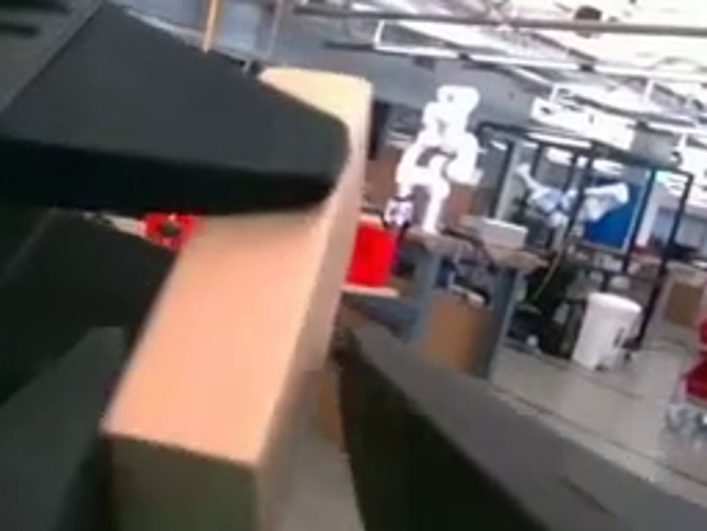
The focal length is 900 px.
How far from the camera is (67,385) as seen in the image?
0.083 metres

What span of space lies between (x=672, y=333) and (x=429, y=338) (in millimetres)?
2517

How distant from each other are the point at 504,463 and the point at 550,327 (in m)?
5.723

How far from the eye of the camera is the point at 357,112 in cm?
11.3

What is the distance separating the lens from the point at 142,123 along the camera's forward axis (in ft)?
0.306

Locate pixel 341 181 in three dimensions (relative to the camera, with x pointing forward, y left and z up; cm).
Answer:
(10.2, 0.2, 0.9)

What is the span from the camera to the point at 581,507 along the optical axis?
6.9 centimetres

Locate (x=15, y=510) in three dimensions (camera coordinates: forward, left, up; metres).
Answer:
(0.060, 0.023, -0.017)

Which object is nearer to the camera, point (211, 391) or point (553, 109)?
point (211, 391)

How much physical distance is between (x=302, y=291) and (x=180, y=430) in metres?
0.020

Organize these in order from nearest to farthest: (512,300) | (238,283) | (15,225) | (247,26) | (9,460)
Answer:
(9,460), (238,283), (15,225), (512,300), (247,26)

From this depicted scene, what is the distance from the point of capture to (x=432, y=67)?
17.308ft

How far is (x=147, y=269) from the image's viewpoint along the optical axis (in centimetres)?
12.3

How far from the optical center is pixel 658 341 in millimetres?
5728

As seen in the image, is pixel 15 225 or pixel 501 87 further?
pixel 501 87

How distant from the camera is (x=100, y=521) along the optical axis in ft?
0.261

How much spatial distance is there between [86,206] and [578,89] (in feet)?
18.164

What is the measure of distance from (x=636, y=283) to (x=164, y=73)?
568.6 centimetres

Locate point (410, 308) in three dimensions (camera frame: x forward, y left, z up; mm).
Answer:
(3555, -191, -159)

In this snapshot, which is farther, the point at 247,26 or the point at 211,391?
the point at 247,26

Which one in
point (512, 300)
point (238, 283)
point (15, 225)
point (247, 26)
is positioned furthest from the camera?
point (247, 26)

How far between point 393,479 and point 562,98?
5479 mm

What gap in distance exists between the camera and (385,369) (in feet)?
0.314
